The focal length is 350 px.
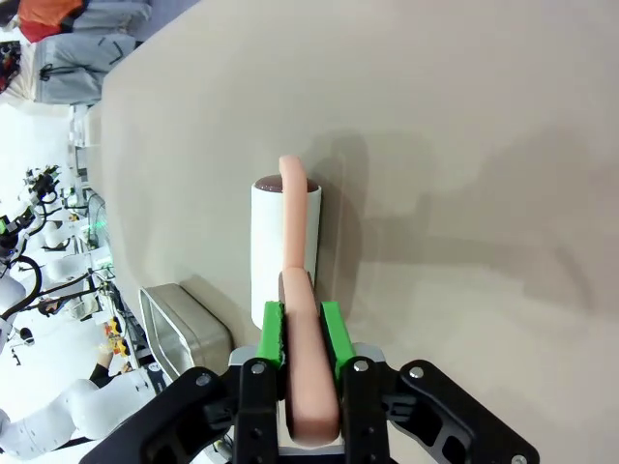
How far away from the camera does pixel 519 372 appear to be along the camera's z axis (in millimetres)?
154

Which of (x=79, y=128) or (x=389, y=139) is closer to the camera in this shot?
(x=389, y=139)

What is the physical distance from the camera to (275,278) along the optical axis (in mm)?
212

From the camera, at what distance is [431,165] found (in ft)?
0.57

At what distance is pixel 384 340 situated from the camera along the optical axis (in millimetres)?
221

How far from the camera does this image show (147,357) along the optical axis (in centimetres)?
191.9

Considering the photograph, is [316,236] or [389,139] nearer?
[389,139]

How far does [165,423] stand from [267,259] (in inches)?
5.23

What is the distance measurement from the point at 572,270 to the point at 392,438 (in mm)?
179

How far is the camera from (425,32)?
0.16m

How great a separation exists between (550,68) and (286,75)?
0.18 metres

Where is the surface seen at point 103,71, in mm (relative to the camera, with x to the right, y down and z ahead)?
(-897, -724, 1216)

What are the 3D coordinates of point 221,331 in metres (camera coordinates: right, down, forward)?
(-0.100, 0.105, 0.378)

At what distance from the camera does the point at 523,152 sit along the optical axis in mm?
137

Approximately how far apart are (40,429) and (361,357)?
0.93m

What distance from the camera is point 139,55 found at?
0.48 meters

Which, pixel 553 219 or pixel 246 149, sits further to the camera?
pixel 246 149
